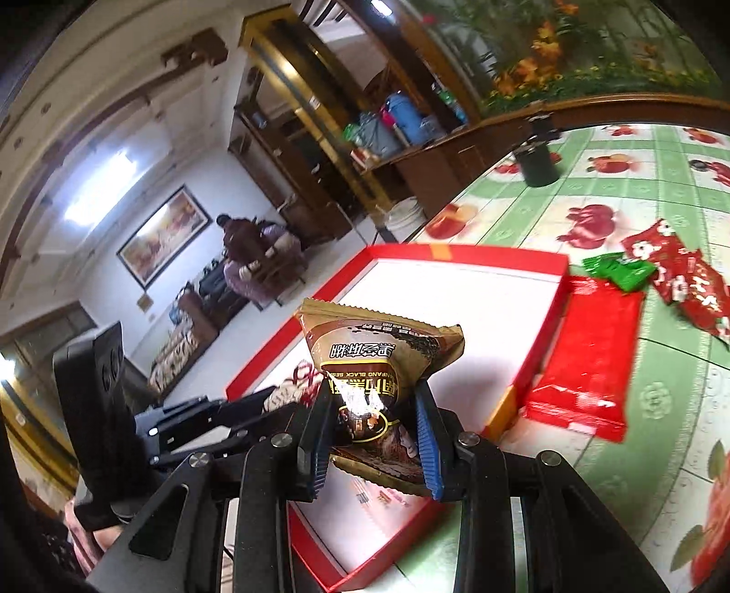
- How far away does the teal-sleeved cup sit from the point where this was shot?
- I don't see any teal-sleeved cup in this image.
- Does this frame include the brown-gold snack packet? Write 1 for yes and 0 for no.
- 1
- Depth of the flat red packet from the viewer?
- Looking through the camera, the flat red packet is about 12.4 centimeters away.
